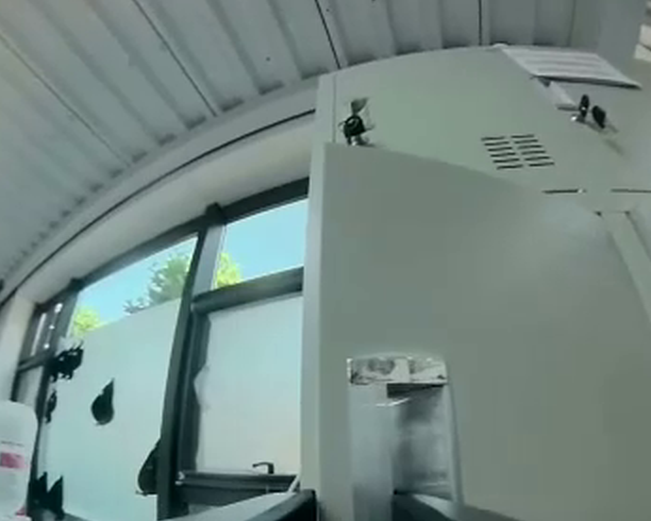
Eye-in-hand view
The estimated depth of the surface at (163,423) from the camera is 3 ft.
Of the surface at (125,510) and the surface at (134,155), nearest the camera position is the surface at (125,510).
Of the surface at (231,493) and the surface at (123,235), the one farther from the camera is the surface at (123,235).
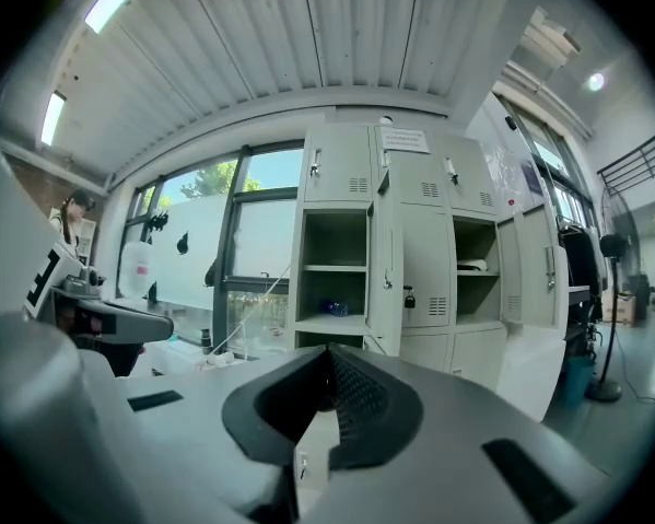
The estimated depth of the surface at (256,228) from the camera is 5 ft.
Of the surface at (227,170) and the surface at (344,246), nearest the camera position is the surface at (344,246).
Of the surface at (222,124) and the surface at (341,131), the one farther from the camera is the surface at (222,124).
